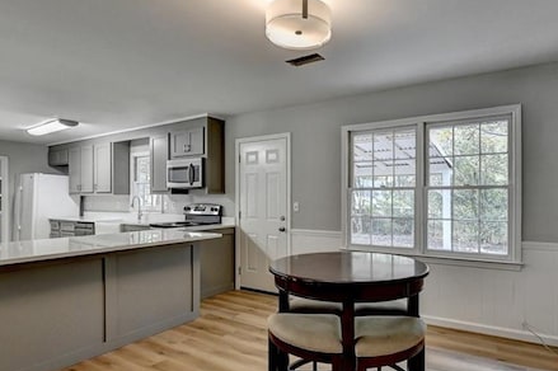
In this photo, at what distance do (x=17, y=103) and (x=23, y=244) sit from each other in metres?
2.40

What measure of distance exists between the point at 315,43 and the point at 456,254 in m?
2.38

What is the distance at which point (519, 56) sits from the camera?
2834mm

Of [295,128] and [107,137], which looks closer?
[295,128]

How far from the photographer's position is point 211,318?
386 centimetres

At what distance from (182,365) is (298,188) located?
236 cm

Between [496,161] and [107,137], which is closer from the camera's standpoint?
[496,161]

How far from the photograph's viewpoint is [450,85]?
3.42 m

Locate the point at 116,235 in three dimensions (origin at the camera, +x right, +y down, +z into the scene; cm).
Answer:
(-148, 47, 359)

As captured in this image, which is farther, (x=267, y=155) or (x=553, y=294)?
(x=267, y=155)

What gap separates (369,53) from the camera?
2914 mm

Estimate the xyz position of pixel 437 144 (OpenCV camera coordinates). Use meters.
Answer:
(1.55, -0.40, 3.48)

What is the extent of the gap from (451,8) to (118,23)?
2.10 meters

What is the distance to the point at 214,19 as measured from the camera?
8.09 ft

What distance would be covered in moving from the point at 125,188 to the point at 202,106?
8.38 ft

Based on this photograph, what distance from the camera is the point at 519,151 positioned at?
299 centimetres

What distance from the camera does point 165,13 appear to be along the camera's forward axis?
2411 mm

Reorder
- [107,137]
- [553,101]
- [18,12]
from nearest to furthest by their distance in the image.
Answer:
[18,12] < [553,101] < [107,137]

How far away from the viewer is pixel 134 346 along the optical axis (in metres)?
3.21

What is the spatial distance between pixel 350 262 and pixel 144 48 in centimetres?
223

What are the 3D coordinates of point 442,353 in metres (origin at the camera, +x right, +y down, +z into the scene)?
(1.31, 1.34, 2.78)

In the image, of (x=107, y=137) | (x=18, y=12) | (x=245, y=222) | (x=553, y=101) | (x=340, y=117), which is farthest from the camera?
(x=107, y=137)

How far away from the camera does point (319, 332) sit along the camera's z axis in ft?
5.56
